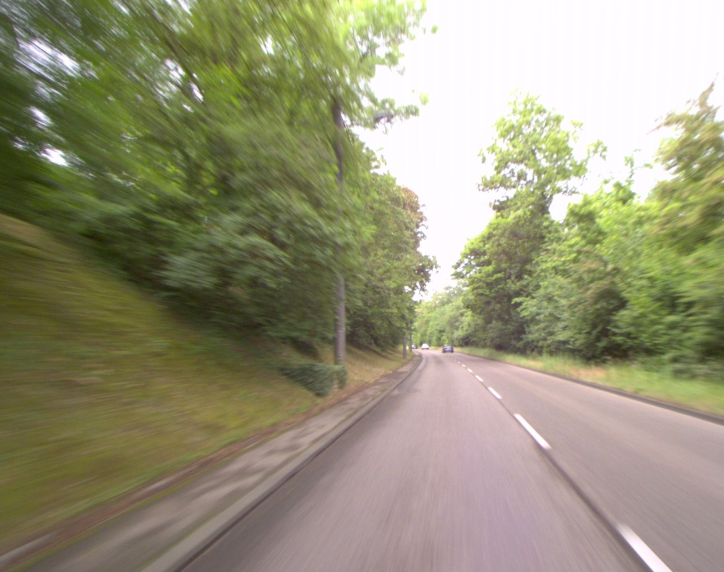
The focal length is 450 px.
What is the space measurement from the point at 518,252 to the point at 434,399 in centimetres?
2414

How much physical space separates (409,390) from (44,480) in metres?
12.4

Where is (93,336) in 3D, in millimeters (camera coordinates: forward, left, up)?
(8449, 4209, -900)

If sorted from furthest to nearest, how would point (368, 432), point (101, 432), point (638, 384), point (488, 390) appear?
point (488, 390) → point (638, 384) → point (368, 432) → point (101, 432)

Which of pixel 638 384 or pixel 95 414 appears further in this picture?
pixel 638 384

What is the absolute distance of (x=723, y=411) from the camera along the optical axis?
717cm

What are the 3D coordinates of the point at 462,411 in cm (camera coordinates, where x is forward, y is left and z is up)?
(1061, -250, -307)

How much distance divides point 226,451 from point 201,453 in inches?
14.7

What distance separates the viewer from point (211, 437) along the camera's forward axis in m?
7.16

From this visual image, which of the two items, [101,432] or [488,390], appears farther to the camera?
[488,390]

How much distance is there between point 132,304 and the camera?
11.3m

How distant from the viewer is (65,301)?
9350 millimetres

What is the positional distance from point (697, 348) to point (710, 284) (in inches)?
88.5

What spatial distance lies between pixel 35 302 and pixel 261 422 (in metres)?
3.94

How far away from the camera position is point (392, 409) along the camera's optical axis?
11.5 m

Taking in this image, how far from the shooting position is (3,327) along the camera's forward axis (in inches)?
285

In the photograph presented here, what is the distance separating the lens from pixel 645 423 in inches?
304

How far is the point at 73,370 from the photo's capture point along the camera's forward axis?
7.05m

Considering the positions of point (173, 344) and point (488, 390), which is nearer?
point (173, 344)

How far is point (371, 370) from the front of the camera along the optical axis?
22.7 metres

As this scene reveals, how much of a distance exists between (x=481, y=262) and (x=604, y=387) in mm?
28223

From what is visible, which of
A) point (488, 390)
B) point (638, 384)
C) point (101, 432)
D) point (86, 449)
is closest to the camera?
point (86, 449)

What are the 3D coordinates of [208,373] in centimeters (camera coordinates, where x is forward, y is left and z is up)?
(992, 296, -183)
